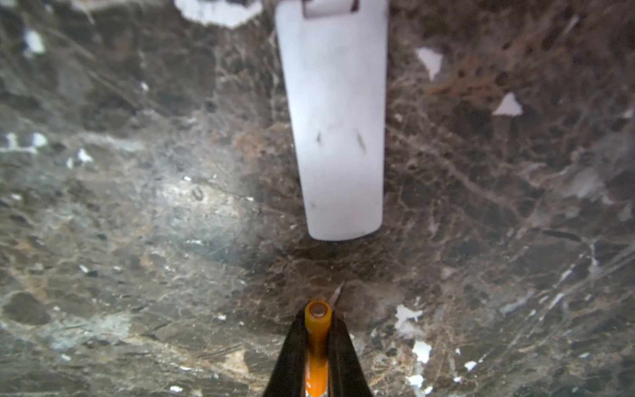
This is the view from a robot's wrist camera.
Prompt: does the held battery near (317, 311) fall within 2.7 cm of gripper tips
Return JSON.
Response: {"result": true}

